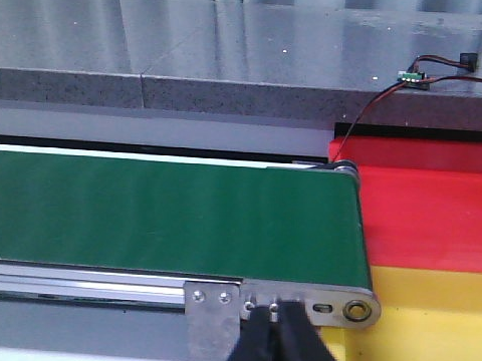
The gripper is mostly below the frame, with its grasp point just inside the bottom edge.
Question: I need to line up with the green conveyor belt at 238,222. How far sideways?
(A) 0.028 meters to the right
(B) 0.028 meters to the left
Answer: (B)

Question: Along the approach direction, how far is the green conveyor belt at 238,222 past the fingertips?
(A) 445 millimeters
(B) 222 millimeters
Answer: (B)

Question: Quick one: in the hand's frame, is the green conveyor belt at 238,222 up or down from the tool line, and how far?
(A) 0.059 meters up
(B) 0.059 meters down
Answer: (B)

